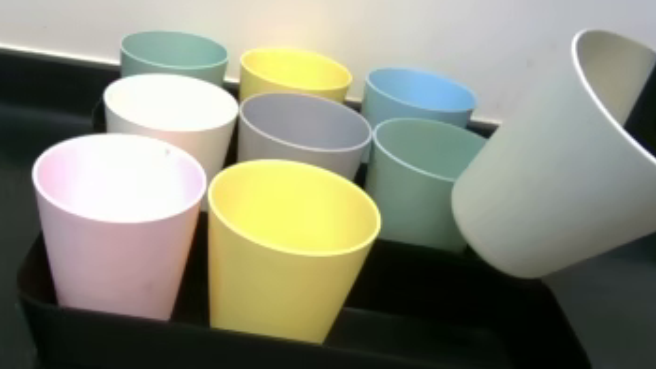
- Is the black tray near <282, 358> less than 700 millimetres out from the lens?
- Yes
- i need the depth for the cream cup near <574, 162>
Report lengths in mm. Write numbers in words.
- Two hundred thirty-two millimetres
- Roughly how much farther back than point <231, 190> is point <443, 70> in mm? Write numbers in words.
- Two hundred ten millimetres
